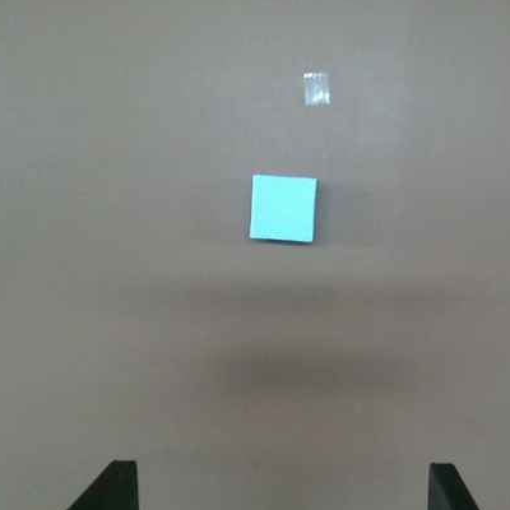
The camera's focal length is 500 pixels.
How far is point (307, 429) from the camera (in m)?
0.583
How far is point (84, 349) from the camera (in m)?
0.565
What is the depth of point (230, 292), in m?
0.549
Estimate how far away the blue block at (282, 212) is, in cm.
48.4
